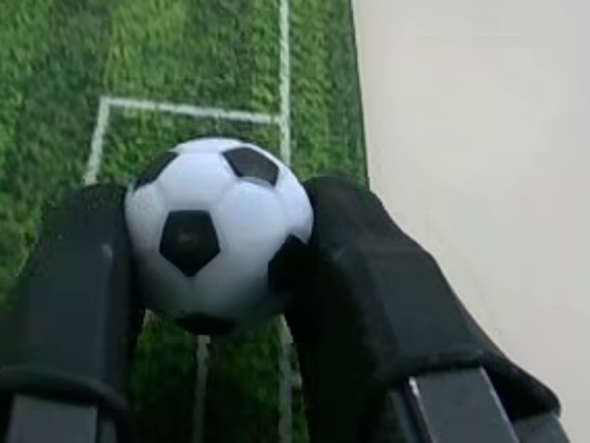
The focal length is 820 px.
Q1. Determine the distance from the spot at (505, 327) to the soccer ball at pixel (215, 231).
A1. About 5.0 cm

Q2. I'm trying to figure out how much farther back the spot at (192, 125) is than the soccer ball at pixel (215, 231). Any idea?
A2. About 4.5 cm

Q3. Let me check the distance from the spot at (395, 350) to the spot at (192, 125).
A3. About 7.0 cm

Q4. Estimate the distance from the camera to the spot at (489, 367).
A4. About 6.9 cm

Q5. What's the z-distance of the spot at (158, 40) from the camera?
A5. About 14.1 cm

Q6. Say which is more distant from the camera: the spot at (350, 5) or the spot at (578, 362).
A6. The spot at (350, 5)

